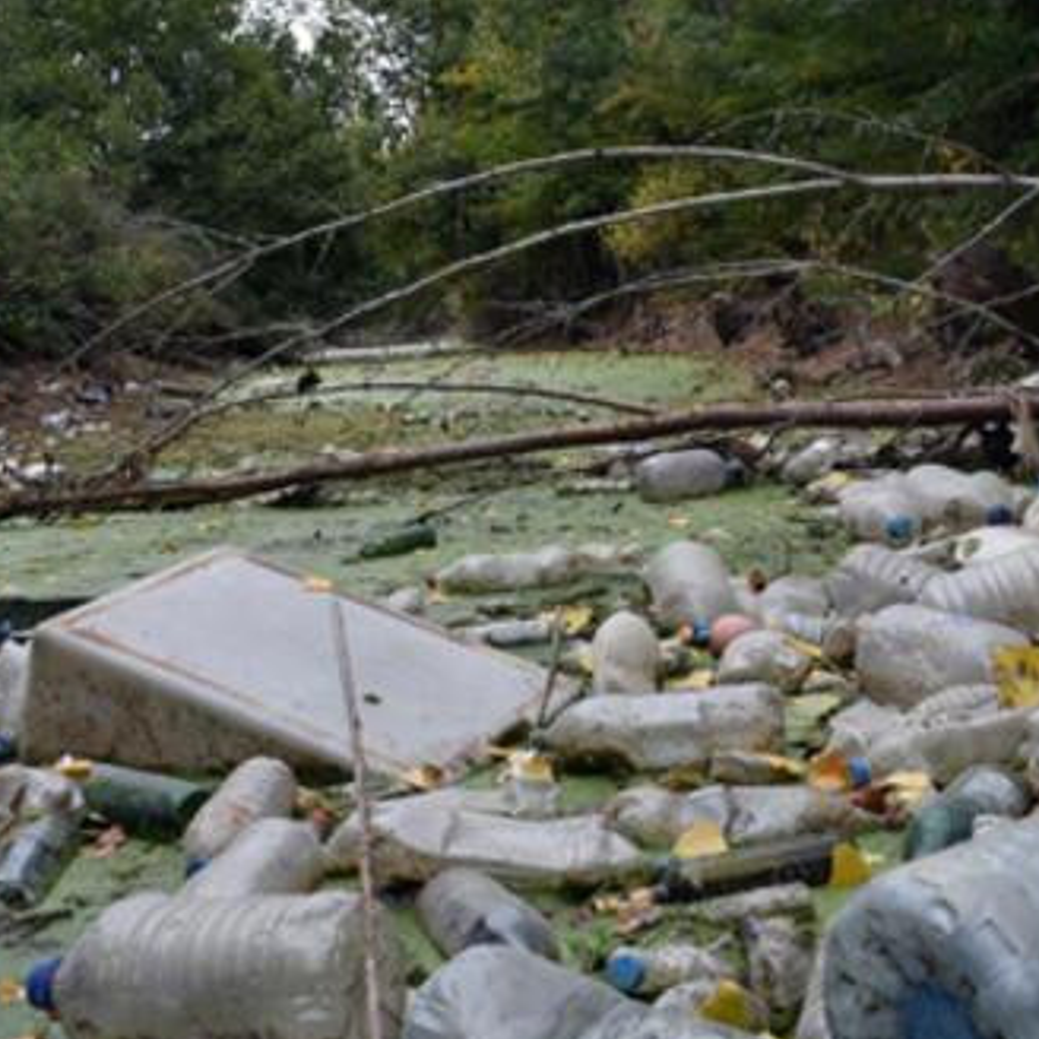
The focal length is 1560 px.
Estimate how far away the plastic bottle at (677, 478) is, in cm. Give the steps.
Edges: (632, 481), (733, 468)
Real span ≈ 33.1 cm
Span in pixels = √((733 - 632)² + (481 - 468)²) = 102 px
Depth = focal length × real span / span in pixels = 1560 × 33.1 / 102 = 506.2 cm
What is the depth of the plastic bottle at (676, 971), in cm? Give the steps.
Edges: (600, 974), (732, 964)
Real span ≈ 14.3 cm
Span in pixels = √((732 - 600)² + (974 - 964)²) = 132 px
Depth = focal length × real span / span in pixels = 1560 × 14.3 / 132 = 169.0 cm
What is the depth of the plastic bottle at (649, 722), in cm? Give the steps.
Edges: (541, 739), (785, 721)
Real span ≈ 39.1 cm
Span in pixels = √((785 - 541)² + (739 - 721)²) = 245 px
Depth = focal length × real span / span in pixels = 1560 × 39.1 / 245 = 249.0 cm
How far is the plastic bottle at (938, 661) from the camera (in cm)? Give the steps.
Edges: (852, 665), (1027, 640)
Real span ≈ 29.9 cm
Span in pixels = √((1027 - 852)² + (665 - 640)²) = 177 px
Depth = focal length × real span / span in pixels = 1560 × 29.9 / 177 = 263.5 cm
